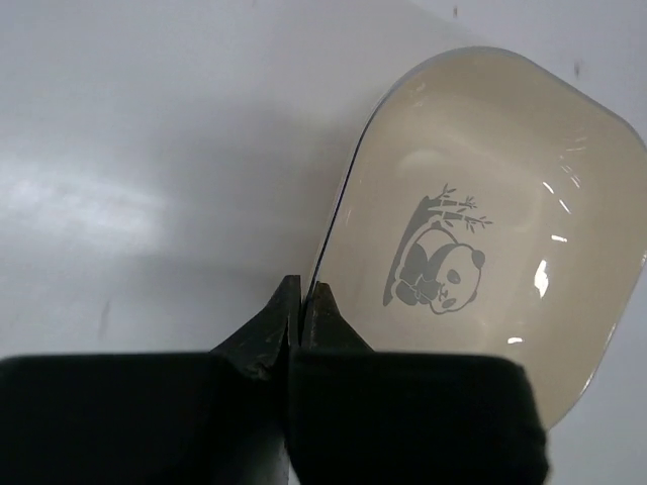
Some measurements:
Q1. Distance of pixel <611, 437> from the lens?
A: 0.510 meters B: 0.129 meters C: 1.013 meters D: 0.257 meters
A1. D

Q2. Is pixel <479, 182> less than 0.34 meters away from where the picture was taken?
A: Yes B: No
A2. A

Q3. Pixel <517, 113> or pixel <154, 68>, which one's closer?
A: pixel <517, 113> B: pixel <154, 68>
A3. B

